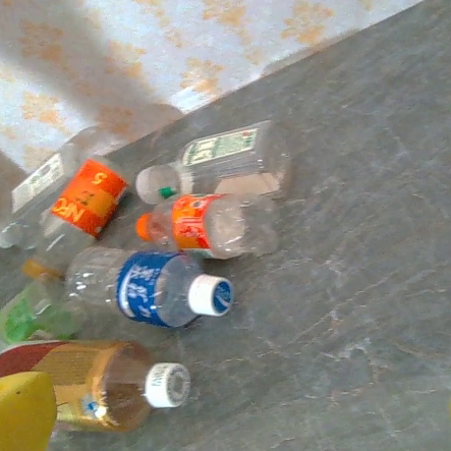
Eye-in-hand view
Question: A caption banner slides in from one edge of the photo. From which edge, top or bottom, must it come to cover the blue-labelled bottle seen at (150, 287) before the white cap seen at (167, 386)? Answer in JSON.
Answer: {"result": "top"}

Question: To slide the blue-labelled bottle seen at (150, 287) toward the centre of the photo, which side of it should I push, left or right? Answer in JSON.
Answer: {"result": "left"}

Question: Which way should the camera pan to push the blue-labelled bottle seen at (150, 287) out of the frame as quickly as possible: right or left? Answer in JSON.
Answer: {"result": "right"}

Question: Seen from the wrist camera, if the gripper carried a box over to the white cap seen at (167, 386), which way would the gripper move, left or right? Answer in JSON.
Answer: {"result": "left"}

